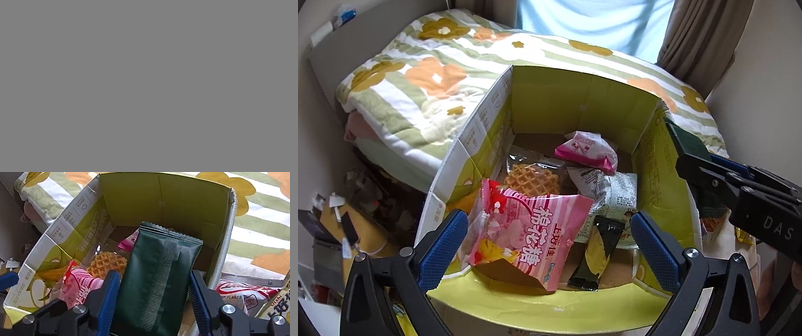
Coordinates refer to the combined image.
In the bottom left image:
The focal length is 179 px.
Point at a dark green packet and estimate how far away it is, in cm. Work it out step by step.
Position in the image: (158, 287)
Opposite edges: (121, 282), (186, 298)
Size in pixels = √((186 - 121)² + (298 - 282)²) = 67 px
Physical size ≈ 4.0 cm
Distance from the camera = focal length × physical size / size in pixels = 179 × 4.0 / 67 = 10.7 cm
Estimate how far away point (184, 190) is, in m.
0.262
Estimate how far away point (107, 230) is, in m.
0.363
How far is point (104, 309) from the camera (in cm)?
7.6
